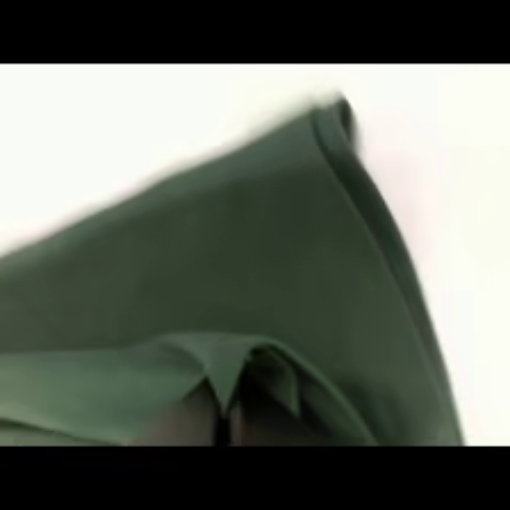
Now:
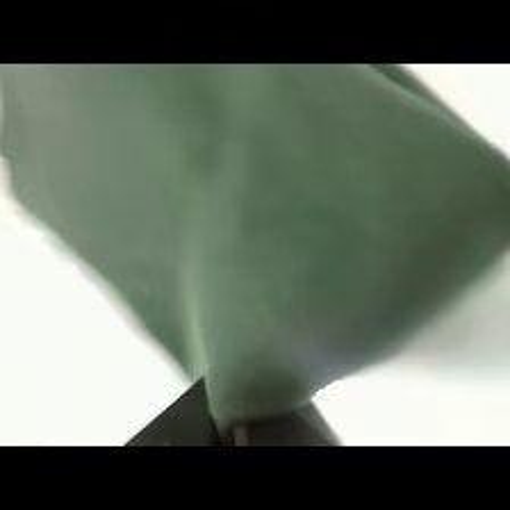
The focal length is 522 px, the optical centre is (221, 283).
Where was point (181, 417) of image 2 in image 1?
on the gripper
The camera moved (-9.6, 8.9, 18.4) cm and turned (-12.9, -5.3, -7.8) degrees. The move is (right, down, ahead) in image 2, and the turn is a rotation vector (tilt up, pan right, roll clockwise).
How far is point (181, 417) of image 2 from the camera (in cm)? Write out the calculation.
Match in image 1: it moves with the camera, so can't triangulate
Estimated depth ≈ 14.7 cm
